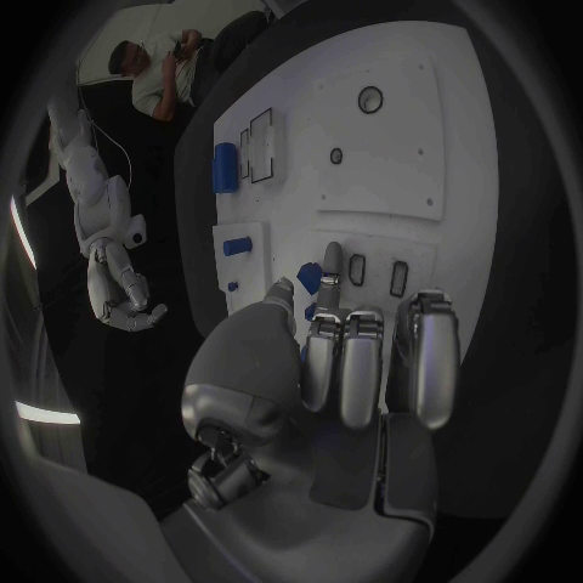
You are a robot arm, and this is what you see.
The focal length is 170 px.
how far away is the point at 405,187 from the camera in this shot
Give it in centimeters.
9.9 cm
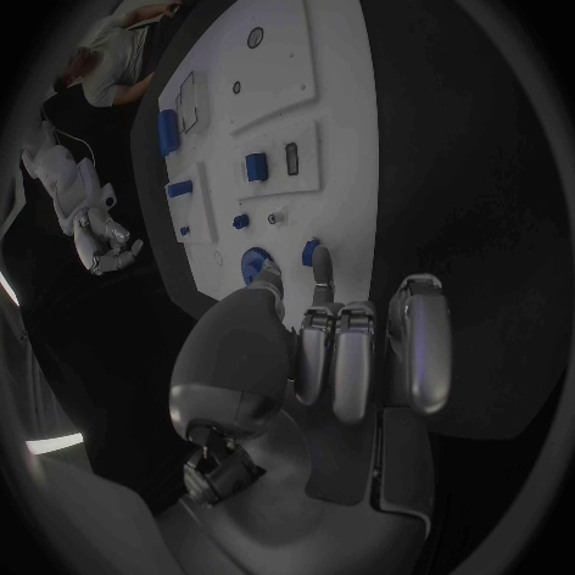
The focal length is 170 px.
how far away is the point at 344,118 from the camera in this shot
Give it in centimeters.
10.7 cm
